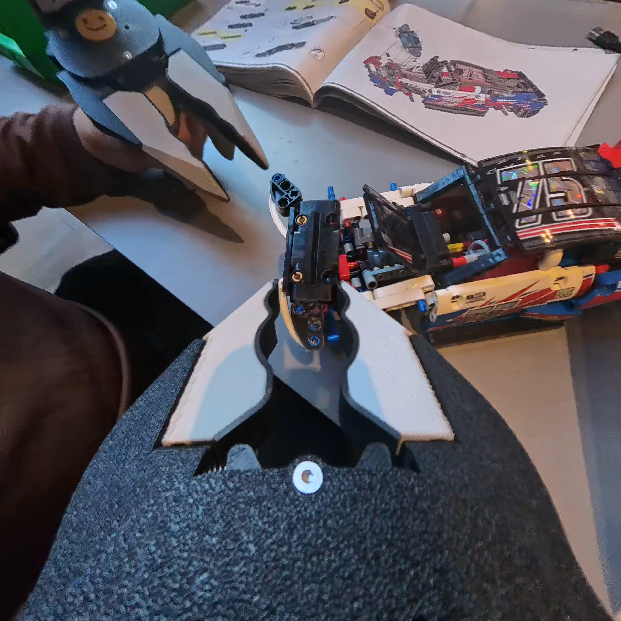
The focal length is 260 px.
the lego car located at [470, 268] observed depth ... 0.159m
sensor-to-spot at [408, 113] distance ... 0.269m
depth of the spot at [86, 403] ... 0.223m
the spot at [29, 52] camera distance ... 0.335m
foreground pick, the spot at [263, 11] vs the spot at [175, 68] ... The spot at [175, 68]
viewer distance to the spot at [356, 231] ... 0.202m
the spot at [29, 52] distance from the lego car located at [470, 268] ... 0.579m
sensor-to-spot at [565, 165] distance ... 0.164m
